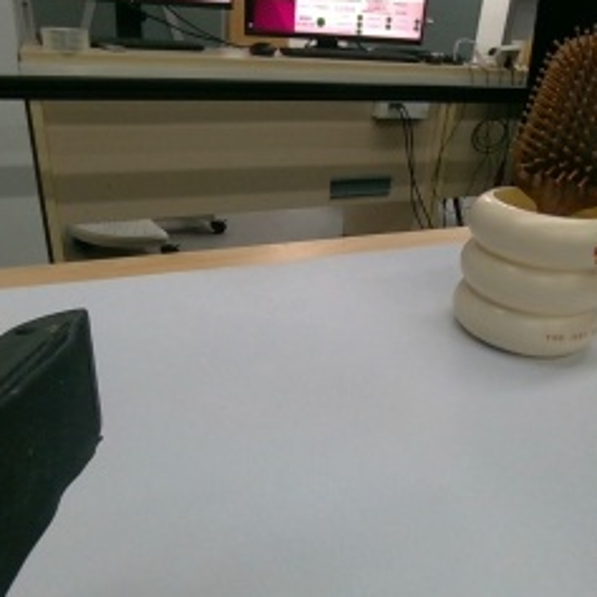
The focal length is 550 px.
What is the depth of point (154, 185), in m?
1.471
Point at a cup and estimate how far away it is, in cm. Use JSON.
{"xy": [537, 290], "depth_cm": 35.3}
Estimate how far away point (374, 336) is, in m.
0.395
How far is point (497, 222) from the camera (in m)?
0.358
